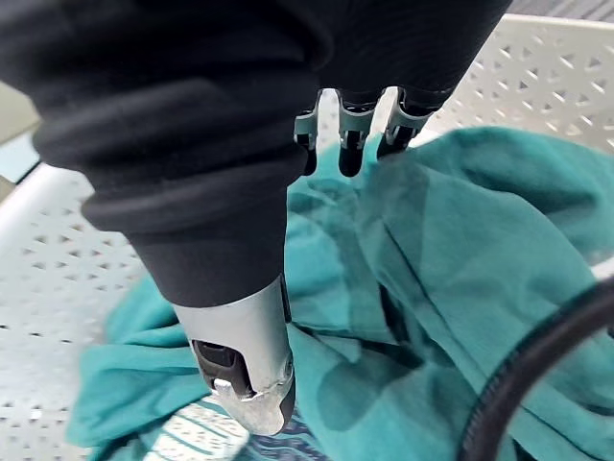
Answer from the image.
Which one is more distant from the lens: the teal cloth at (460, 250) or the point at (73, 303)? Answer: point at (73, 303)
